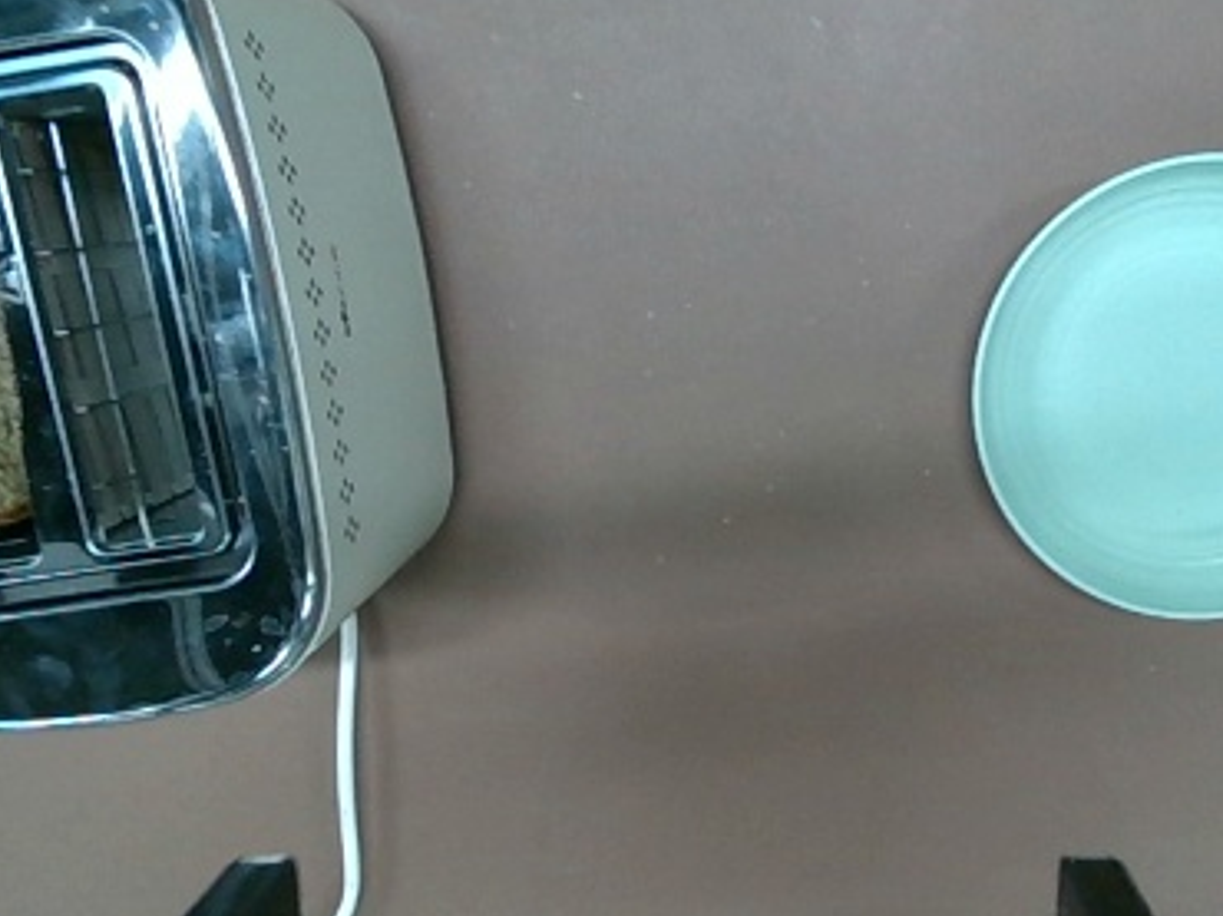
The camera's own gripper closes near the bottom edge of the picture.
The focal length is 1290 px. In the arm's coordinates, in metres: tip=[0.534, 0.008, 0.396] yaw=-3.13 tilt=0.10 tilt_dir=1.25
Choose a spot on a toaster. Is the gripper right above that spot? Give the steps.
Toaster: at (325, 342)
Spot straight below the gripper: (773, 371)
Error right in the image ≈ -0.142 m
Error up in the image ≈ 0.036 m
Image right, in the arm's axes = (cos(yaw), sin(yaw)) = (cos(-3.13), sin(-3.13)) = (-1.000, -0.012)
Image up, in the arm's axes = (-sin(yaw), cos(yaw)) = (0.012, -1.000)
Move = error right * image right + error up * image up = -0.142 * (-1.000, -0.012) + 0.036 * (0.012, -1.000) = (0.142, -0.034) m
Goal = tip + move = (0.534, 0.008) + (0.142, -0.034) = (0.676, -0.026) m
Length of the move = sqrt(0.142^2 + (-0.034)^2) = 0.146 m
Lined up (within 0.02 m)? 0.146 >= 0.02, so no
